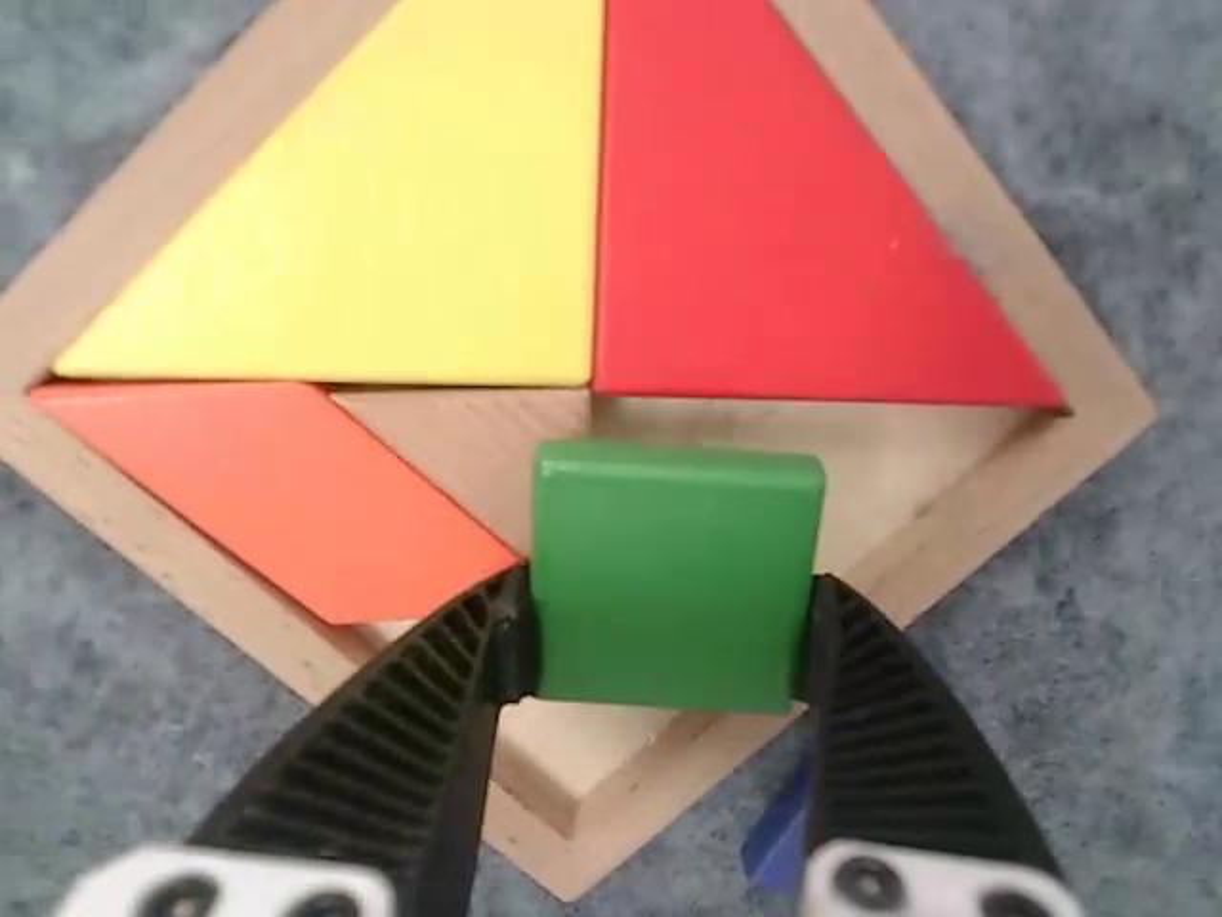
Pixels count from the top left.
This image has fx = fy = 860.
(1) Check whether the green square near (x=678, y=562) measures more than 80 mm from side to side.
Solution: No
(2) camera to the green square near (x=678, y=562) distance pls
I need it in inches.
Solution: ~4.3 in
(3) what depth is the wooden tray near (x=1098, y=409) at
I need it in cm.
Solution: ~12.8 cm
